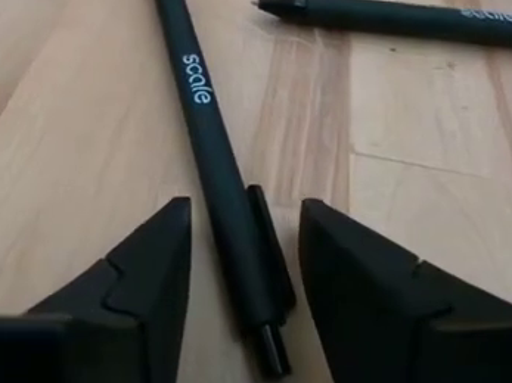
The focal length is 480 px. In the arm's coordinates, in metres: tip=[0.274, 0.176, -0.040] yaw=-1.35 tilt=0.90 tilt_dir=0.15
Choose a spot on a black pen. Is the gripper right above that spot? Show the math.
Black pen: at (208, 127)
Spot straight below the gripper: (240, 221)
Gap right in the image ≈ -0.007 m
Gap up in the image ≈ 0.026 m
Image right, in the arm's axes = (cos(yaw), sin(yaw)) = (cos(-1.35), sin(-1.35)) = (0.219, -0.976)
Image up, in the arm's axes = (-sin(yaw), cos(yaw)) = (0.976, 0.219)
Move = gap right · image right + gap up · image up = -0.007 · (0.219, -0.976) + 0.026 · (0.976, 0.219) = (0.024, 0.013) m
New position = tip + move = (0.274, 0.176) + (0.024, 0.013) = (0.298, 0.189) m
Length of the move = √(0.024² + 0.013²) = 0.027 m
Lined up (within 0.02 m)? 0.027 ≥ 0.02, so no
